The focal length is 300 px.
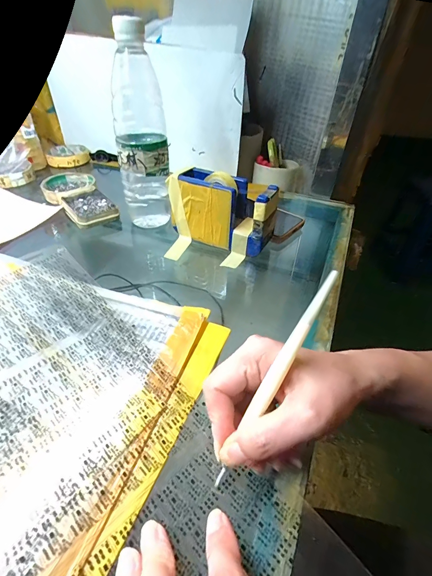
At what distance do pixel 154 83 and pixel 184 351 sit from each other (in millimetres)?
312

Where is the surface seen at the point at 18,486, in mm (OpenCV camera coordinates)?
(-118, 119, 181)

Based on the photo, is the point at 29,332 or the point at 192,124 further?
the point at 192,124

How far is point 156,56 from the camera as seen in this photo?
1.564 ft

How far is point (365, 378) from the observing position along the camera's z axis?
0.647 feet

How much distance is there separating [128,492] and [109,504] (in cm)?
1.2

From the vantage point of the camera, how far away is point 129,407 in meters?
0.221

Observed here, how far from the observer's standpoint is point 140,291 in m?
0.572

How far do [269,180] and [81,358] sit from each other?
47.7cm

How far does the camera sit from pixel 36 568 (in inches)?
6.15

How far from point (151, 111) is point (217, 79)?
0.154 meters

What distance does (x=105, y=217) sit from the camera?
43.8 cm

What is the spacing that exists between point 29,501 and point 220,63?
54.1 cm

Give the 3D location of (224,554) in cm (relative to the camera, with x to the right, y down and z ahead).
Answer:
(0.4, 13.0, 14.8)

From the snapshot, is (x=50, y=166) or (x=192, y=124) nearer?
(x=192, y=124)

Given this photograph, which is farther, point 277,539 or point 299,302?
point 299,302

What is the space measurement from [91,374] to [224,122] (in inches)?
17.86

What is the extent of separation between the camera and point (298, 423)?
0.165m

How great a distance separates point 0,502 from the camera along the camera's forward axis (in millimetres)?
175

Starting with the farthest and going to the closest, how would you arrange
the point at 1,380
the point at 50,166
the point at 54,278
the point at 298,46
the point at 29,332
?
the point at 50,166 > the point at 298,46 > the point at 54,278 > the point at 29,332 > the point at 1,380

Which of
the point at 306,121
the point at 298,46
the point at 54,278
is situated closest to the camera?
the point at 54,278

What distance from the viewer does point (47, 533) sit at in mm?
167

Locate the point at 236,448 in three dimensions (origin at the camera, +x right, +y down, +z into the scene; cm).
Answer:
(1.2, 9.4, 17.8)
